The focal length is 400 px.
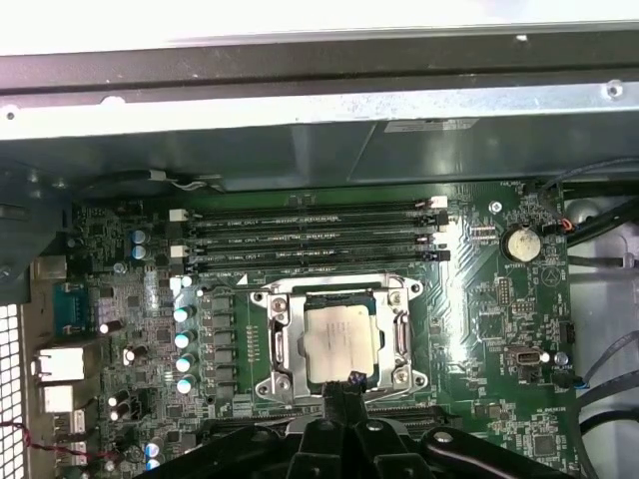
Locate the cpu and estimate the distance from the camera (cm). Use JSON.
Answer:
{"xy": [342, 341], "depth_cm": 23.0}

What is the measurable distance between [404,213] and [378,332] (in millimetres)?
73

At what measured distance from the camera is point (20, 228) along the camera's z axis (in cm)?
16.7

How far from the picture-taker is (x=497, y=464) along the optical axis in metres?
0.097

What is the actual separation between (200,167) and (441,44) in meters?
0.130

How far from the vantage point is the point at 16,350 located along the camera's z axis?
0.646 ft

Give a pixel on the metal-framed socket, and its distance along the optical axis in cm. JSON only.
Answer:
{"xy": [273, 343], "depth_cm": 23.2}

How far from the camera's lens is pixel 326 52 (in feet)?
0.293

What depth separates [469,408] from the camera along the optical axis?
0.240 metres

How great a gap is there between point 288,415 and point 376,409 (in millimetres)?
53

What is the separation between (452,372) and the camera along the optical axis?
9.45 inches

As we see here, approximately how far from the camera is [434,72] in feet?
0.297

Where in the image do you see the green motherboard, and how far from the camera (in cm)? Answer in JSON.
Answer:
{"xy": [478, 335], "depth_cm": 24.1}

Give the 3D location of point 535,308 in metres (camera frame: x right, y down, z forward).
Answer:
(0.134, 0.039, 0.242)

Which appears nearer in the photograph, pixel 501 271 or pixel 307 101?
pixel 307 101

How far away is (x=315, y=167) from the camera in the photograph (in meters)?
0.190

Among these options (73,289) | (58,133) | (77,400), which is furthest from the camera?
(73,289)

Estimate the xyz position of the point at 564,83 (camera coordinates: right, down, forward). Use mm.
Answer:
(58, -38, 92)

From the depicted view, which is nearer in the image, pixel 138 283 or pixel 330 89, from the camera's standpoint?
pixel 330 89

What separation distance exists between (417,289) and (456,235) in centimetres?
4.1
